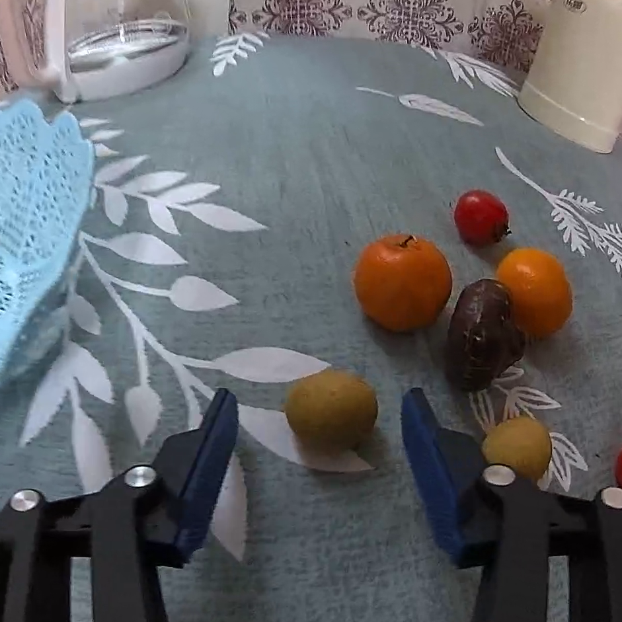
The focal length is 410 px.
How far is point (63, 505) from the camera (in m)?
0.066
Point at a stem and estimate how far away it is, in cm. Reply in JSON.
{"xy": [409, 240], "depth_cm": 15.4}
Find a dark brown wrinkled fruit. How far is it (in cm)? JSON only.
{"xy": [483, 333], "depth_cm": 12.6}
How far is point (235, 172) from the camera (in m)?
0.224
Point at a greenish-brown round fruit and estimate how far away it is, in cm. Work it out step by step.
Position in the image: (331, 410)
Edge pixels: (284, 409), (377, 409)
Apparent span = 377 - 284 = 93 px
True span ≈ 2.9 cm
Distance = focal length * true span / apparent span = 410 * 2.9 / 93 = 12.8 cm
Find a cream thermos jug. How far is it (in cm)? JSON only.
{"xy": [592, 41], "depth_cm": 26.6}
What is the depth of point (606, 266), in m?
0.206
